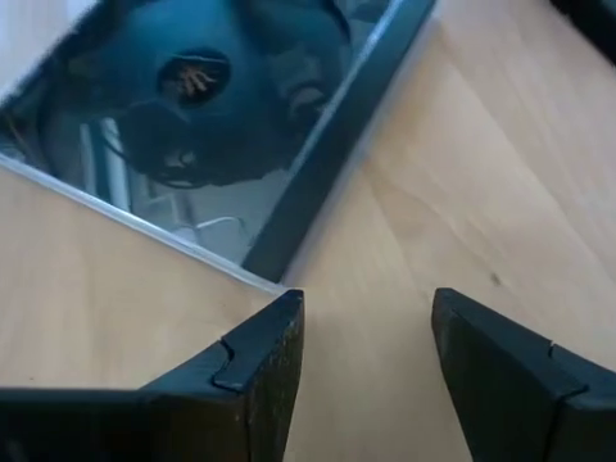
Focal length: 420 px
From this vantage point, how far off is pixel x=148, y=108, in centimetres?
Depth: 15.6 centimetres.
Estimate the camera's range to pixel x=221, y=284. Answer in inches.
Pixel x=221, y=284 sits about 4.9 inches away.
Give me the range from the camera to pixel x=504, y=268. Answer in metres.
0.114 metres or so.
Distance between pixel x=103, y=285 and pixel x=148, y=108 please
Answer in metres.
Estimated: 0.067 metres.
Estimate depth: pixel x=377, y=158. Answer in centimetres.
13.7 centimetres from the camera.
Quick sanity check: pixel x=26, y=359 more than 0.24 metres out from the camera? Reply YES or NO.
NO
